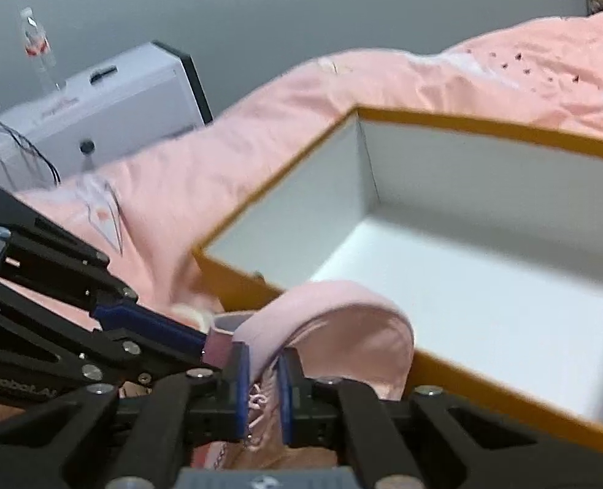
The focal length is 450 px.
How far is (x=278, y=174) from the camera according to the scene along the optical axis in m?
0.378

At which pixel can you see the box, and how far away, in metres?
(519, 136), 0.336 metres

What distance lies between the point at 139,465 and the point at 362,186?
0.431m

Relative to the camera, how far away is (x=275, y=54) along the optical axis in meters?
1.492

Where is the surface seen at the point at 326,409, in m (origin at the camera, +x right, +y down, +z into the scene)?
(0.006, 0.035, 0.094)

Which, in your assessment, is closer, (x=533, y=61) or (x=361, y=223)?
(x=361, y=223)

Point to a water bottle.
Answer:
(35, 44)

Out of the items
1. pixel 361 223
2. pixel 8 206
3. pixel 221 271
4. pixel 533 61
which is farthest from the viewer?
pixel 533 61

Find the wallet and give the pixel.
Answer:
[220,347]

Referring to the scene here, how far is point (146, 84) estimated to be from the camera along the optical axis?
84.3cm

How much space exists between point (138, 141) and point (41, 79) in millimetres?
414

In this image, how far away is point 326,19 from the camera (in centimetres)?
148.1

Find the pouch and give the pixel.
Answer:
(335, 326)

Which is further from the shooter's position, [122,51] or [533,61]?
[122,51]

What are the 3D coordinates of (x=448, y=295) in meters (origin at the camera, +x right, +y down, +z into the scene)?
(0.125, 0.043, 0.381)

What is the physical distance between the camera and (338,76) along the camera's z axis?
1.825 feet

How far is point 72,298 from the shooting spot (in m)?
0.191

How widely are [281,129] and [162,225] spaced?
174 mm

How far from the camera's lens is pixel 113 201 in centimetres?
39.8

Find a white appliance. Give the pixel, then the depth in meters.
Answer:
(102, 111), 0.823 meters

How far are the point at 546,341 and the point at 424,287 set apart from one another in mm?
120

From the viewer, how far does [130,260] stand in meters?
0.378
